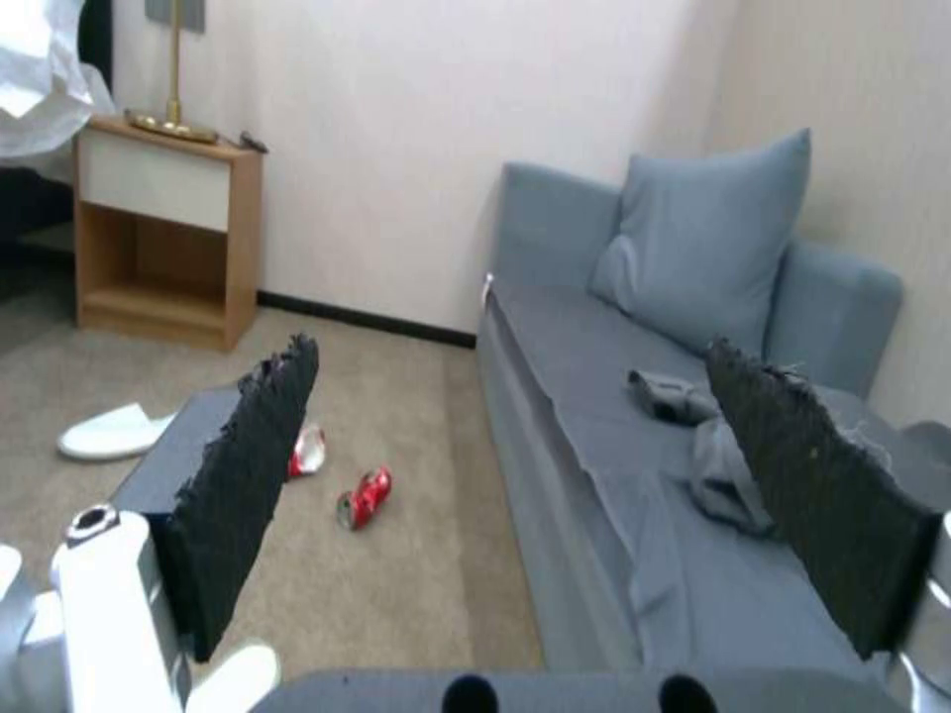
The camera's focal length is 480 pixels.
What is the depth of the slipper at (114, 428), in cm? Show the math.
Physical size ≈ 9.1 cm
Endpoints: (109, 412), (125, 457)
Apparent size = √((125 - 109)² + (457 - 412)²) = 48 px
Distance from the camera = focal length × physical size / apparent size = 480 × 9.1 / 48 = 91.0 cm
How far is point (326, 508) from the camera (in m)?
0.97
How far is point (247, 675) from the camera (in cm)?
63.6
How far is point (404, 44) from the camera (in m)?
1.59
